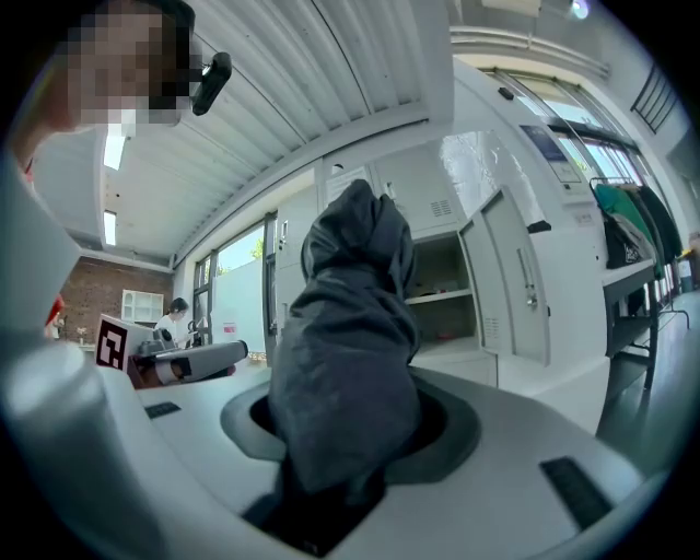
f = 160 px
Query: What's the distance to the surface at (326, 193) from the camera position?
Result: Approx. 0.78 m
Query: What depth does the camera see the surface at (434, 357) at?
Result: Approx. 0.50 m
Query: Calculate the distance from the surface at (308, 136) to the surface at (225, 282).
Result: Approx. 2.39 m
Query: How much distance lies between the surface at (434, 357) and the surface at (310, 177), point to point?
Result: Approx. 1.91 m
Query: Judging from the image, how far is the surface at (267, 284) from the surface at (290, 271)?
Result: Approx. 1.29 m
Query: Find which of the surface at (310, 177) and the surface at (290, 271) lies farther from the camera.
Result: The surface at (310, 177)
